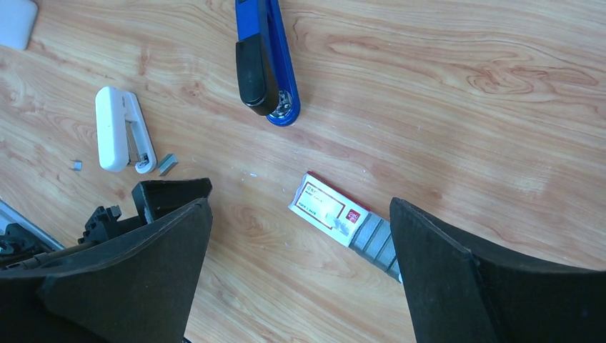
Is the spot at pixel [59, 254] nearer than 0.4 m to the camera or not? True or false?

True.

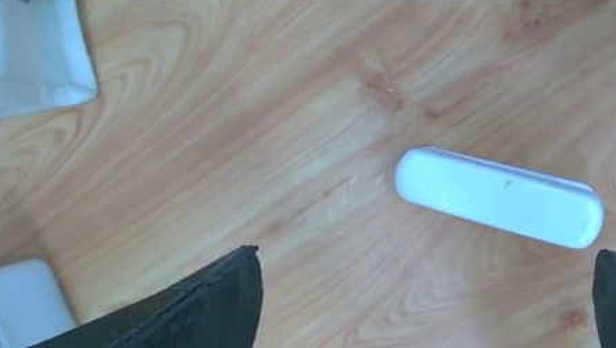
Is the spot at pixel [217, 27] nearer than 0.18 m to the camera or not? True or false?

False.

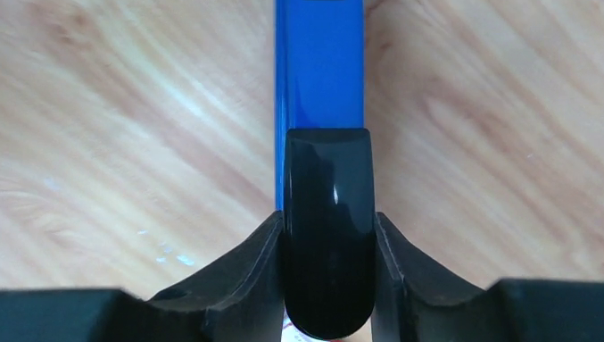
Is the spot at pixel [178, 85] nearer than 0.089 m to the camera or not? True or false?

False.

